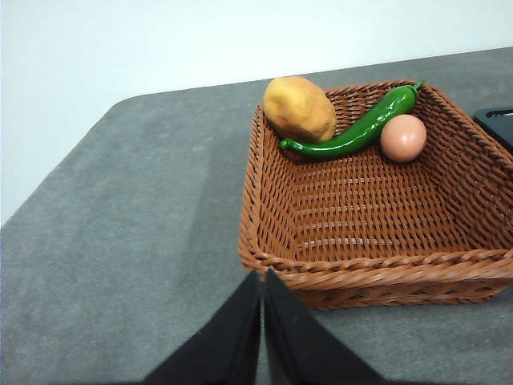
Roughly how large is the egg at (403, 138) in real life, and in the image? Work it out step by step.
Real span ≈ 4.8 cm
Endpoints: (403, 115), (403, 161)
Span in pixels = 161 - 115 = 46 px
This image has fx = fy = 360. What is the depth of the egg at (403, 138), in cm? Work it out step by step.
Depth = focal length * real span / span in pixels = 360 * 4.8 / 46 = 37.6 cm
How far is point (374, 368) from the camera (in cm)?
21.1
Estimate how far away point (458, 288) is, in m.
0.22
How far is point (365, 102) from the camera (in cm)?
42.3
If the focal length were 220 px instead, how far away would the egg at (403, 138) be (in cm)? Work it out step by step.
Depth = focal length * real span / span in pixels = 220 * 4.8 / 46 = 23.0 cm
